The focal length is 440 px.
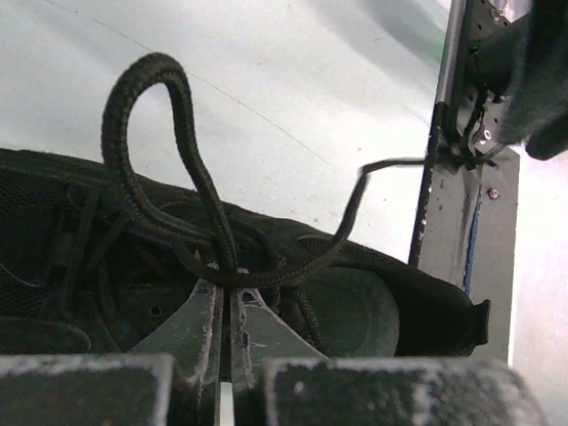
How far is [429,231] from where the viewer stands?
0.383 m

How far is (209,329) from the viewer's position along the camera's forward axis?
90mm

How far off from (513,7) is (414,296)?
0.491m

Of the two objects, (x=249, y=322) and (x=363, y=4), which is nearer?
(x=249, y=322)

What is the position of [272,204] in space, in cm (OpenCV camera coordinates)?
(-0.8, -0.6, 30.1)

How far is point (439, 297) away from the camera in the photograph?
0.213 meters

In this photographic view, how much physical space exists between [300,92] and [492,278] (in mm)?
239

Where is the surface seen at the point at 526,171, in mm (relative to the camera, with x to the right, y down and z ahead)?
(253, -43, 492)

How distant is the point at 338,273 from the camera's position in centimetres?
22.3

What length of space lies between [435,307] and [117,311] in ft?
0.486

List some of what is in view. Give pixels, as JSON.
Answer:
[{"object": "thin lace strand", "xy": [356, 197]}, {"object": "laces", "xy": [228, 277]}]

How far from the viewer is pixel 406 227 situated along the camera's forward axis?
1.221ft

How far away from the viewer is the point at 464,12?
1.630 feet

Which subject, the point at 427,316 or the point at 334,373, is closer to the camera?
the point at 334,373

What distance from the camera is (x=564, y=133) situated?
20.5cm

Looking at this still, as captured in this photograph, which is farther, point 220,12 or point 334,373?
point 220,12

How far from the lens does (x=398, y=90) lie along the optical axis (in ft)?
1.346

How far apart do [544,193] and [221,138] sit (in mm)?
385
